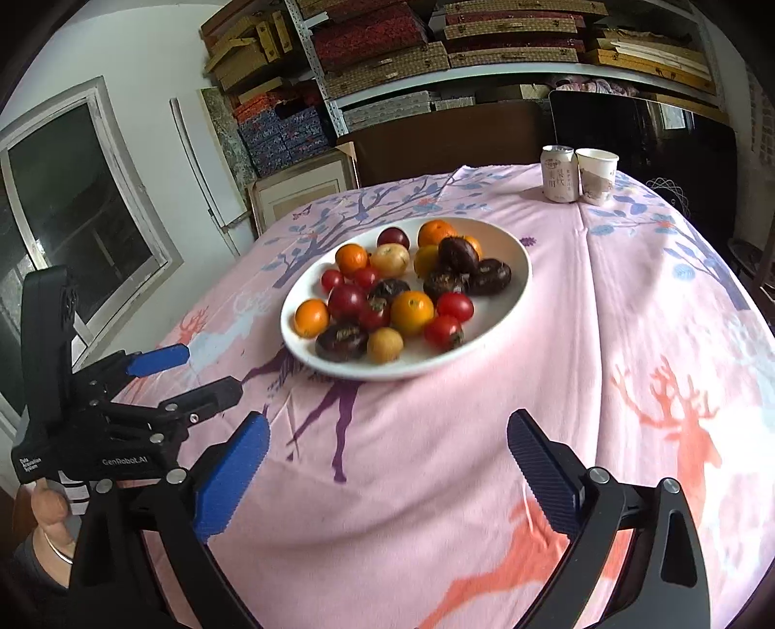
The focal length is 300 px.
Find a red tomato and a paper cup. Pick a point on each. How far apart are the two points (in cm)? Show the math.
Red tomato: at (456, 304), depth: about 24.2 cm
Paper cup: at (596, 164), depth: about 31.5 cm
Difference in the image plane: about 34.0 cm
Depth difference = 31.5 - 24.2 = 7.3 cm
Straight-line distance = sqrt(difference in the image plane^2 + depth difference^2) = sqrt(34.0^2 + 7.3^2) = 34.8 cm
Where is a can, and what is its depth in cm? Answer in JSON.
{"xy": [558, 160], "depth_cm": 35.4}
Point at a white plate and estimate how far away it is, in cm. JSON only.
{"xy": [499, 239], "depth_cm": 30.3}
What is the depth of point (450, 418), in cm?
20.2
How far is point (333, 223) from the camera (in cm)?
56.9
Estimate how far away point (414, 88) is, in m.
0.990
